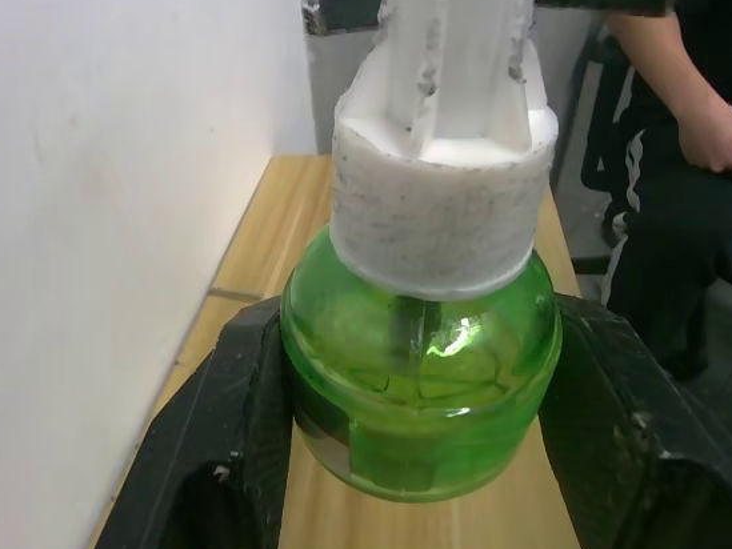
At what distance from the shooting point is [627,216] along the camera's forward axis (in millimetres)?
813

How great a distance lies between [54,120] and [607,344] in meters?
0.263

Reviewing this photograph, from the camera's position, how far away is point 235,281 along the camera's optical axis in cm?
43.4

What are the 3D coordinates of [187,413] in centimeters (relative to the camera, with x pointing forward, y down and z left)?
(6.3, 1.7, 2.1)

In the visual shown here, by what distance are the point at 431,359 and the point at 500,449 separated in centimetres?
2.3

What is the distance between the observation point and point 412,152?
0.055 meters

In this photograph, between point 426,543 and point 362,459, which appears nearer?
point 362,459

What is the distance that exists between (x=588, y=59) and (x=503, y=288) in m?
0.984

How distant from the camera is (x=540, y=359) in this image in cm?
7.0

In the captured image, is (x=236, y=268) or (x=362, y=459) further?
(x=236, y=268)

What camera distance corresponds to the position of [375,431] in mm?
70

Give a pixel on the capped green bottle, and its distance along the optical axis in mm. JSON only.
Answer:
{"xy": [424, 376], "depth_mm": 66}

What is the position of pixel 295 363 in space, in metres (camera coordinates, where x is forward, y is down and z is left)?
(0.073, 0.012, 0.010)

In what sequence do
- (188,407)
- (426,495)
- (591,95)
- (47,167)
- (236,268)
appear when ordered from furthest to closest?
(591,95)
(236,268)
(47,167)
(426,495)
(188,407)

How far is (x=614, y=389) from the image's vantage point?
6.5 centimetres

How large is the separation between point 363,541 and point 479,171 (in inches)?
10.39

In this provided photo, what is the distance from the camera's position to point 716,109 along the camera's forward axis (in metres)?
0.729

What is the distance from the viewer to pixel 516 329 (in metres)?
0.068
